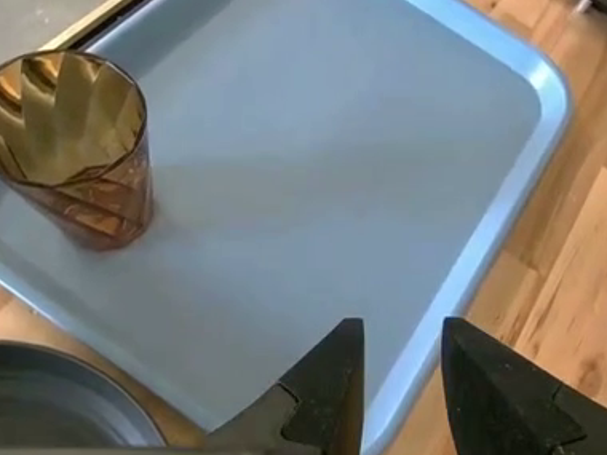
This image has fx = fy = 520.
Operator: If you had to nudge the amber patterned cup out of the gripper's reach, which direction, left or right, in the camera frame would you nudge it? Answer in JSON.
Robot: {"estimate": "left"}
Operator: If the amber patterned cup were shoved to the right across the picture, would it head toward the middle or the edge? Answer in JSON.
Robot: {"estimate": "the middle"}
